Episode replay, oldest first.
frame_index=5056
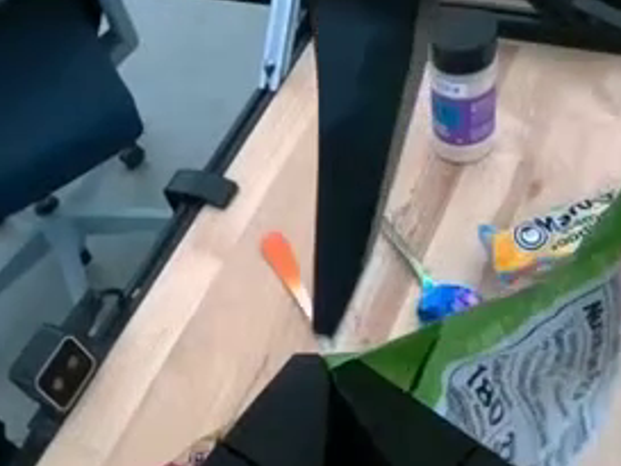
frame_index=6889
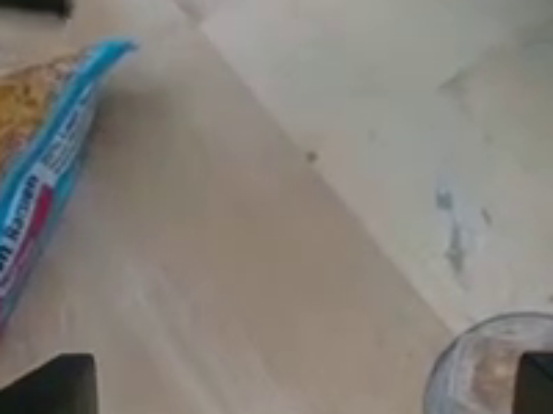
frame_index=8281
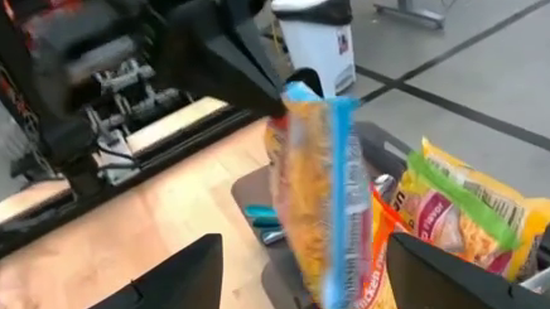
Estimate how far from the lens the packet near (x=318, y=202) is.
8.5 inches

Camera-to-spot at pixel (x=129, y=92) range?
89.3 inches

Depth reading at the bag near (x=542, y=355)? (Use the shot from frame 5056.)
5.4 inches

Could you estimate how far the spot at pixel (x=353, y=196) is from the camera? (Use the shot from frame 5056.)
4.6 inches

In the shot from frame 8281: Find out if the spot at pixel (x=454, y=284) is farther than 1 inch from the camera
Yes

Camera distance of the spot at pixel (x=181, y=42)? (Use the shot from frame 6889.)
13.9 inches

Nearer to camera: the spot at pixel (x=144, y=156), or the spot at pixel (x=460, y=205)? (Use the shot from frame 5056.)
The spot at pixel (x=460, y=205)

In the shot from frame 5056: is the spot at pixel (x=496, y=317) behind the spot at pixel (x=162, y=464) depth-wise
No

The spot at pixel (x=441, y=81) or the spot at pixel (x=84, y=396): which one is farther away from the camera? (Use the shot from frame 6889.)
The spot at pixel (x=441, y=81)

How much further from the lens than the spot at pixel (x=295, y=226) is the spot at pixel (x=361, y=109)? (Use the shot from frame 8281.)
80.8 inches

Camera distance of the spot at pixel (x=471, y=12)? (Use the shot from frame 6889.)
12.1 inches

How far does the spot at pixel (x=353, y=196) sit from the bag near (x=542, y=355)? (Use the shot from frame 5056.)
1.9 inches

